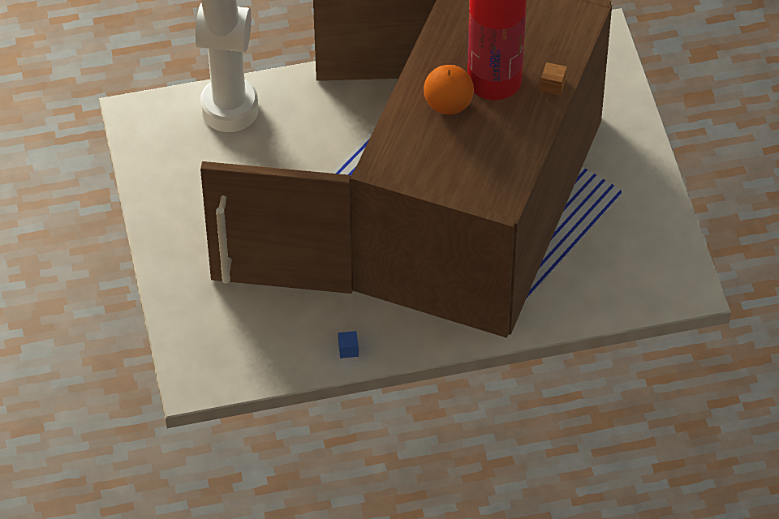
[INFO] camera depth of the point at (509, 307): 389 cm
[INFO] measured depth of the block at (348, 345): 391 cm
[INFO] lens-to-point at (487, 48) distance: 377 cm
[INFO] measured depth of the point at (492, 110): 385 cm
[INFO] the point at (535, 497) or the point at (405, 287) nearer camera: the point at (405, 287)
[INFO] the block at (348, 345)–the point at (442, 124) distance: 34 cm
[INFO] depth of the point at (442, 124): 383 cm
